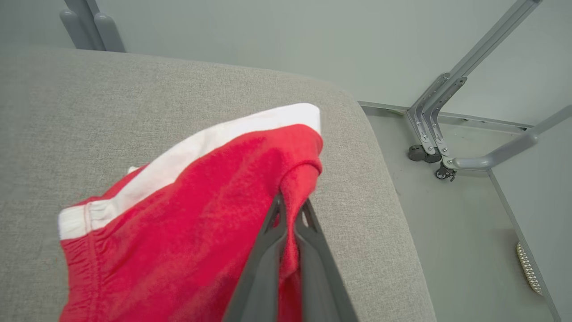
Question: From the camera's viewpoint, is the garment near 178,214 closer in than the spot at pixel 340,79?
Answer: Yes.

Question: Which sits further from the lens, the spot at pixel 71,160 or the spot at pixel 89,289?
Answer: The spot at pixel 71,160.

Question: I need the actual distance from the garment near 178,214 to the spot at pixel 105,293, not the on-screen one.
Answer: ~6.7 centimetres.

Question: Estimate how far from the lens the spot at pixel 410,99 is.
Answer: ~80.2 centimetres.

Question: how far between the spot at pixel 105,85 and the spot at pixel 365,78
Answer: ~68.3 centimetres.

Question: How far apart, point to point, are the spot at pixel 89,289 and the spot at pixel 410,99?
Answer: ~95.9 centimetres.

